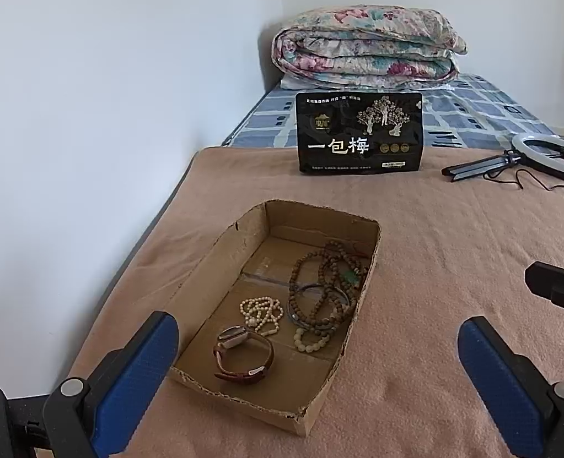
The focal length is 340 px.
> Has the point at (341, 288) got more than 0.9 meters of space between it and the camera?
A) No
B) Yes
A) No
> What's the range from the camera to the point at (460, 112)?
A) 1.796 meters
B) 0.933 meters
B) 0.933 meters
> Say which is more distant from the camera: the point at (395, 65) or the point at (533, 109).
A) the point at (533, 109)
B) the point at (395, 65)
A) the point at (533, 109)
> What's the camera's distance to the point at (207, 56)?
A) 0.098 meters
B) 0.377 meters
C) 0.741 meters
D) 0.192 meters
C) 0.741 meters
